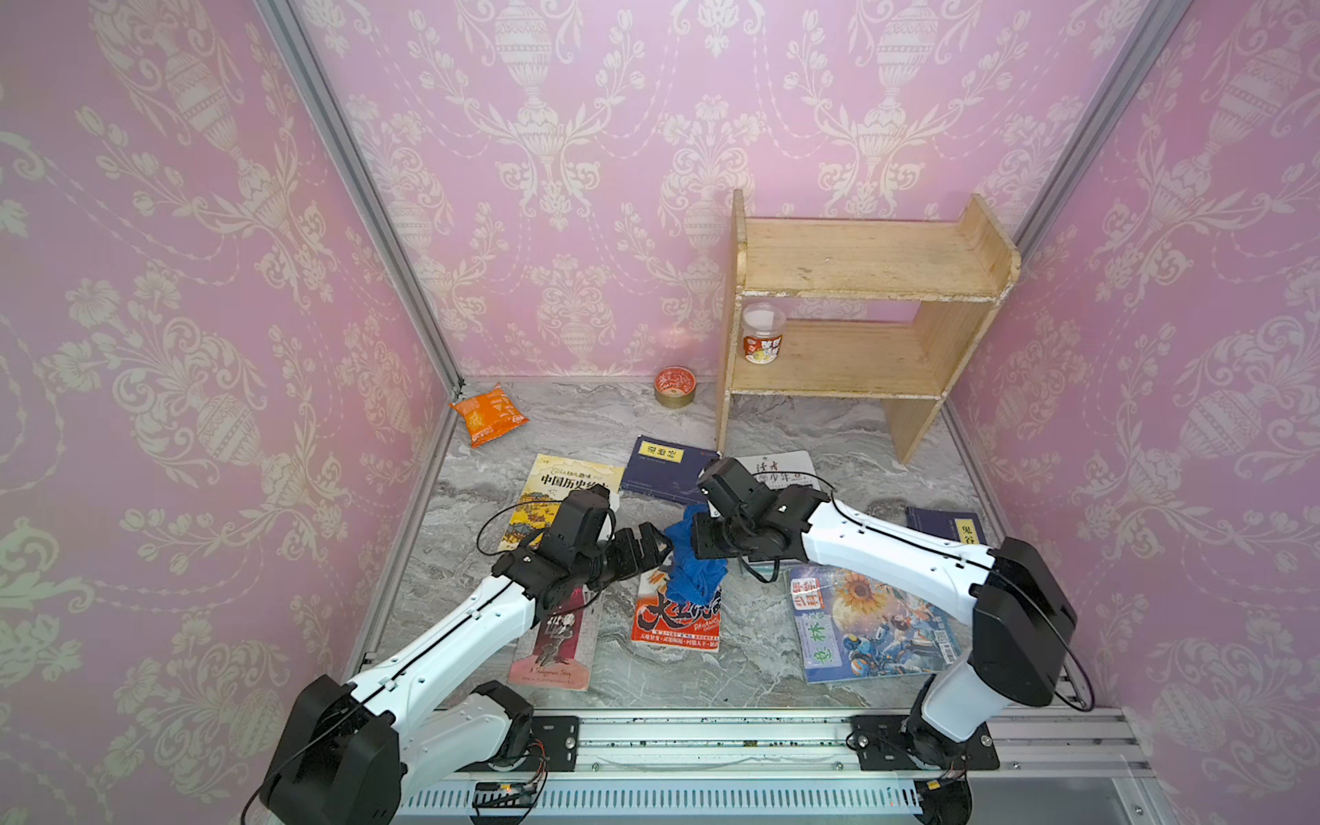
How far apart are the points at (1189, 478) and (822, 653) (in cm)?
55.9
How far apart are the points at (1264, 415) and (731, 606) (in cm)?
73.3
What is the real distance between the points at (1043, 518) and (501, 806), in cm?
103.0
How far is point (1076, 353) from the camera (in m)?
0.876
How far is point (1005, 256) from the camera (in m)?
0.737
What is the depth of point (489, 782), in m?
0.727
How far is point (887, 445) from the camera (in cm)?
110.8
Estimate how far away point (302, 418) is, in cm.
77.8
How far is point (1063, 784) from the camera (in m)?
0.743
